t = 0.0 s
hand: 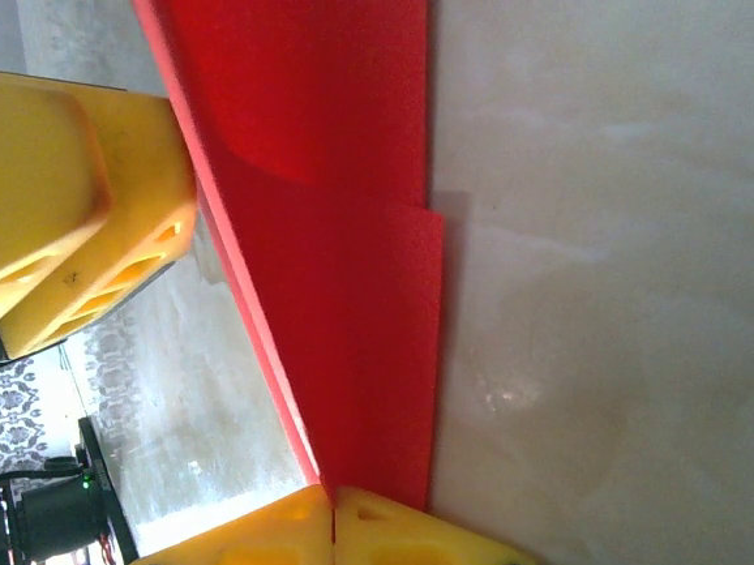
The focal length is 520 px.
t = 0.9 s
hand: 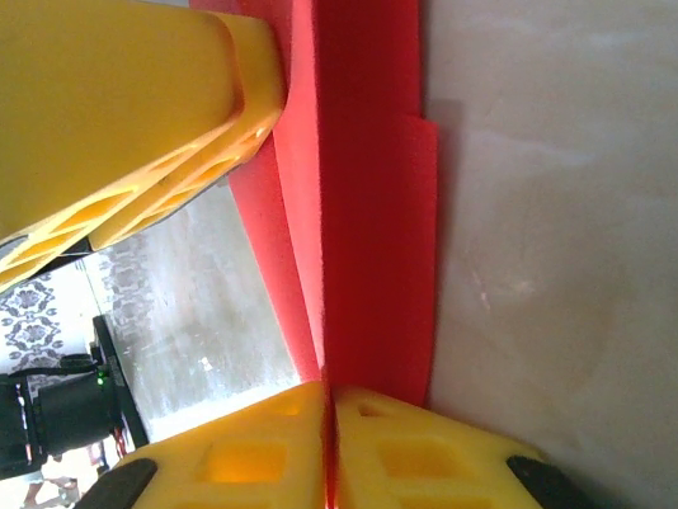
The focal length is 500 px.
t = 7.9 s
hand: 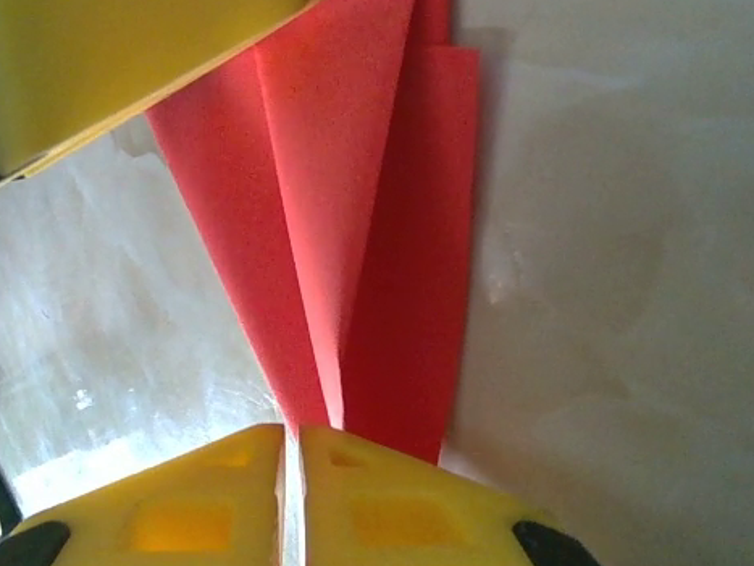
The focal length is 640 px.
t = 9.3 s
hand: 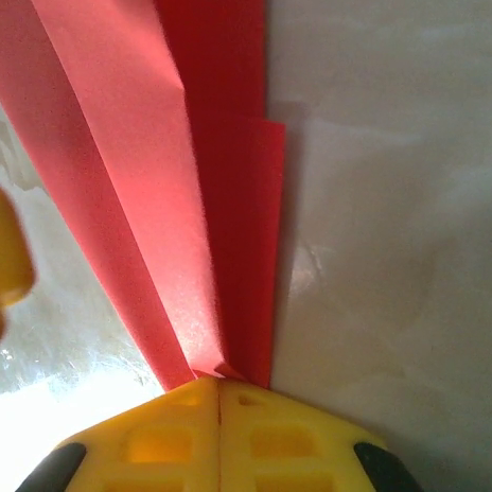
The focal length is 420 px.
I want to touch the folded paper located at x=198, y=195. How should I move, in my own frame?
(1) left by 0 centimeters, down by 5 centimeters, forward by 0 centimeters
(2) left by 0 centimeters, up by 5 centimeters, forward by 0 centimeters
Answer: (2)
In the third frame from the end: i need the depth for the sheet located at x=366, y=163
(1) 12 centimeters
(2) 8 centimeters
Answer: (2)
